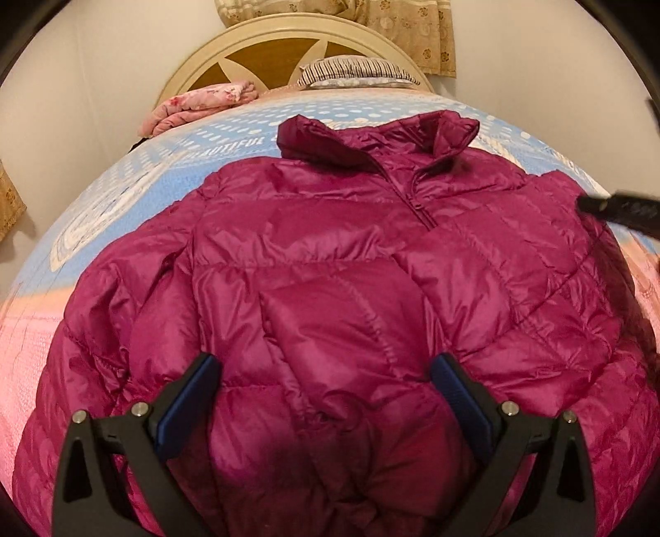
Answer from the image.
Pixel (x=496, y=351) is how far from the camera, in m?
0.097m
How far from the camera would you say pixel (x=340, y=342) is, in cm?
9.5cm
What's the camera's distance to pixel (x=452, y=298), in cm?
11.6cm
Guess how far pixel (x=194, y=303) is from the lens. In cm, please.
11.7cm
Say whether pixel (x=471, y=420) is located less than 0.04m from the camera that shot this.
no
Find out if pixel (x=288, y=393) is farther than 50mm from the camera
yes
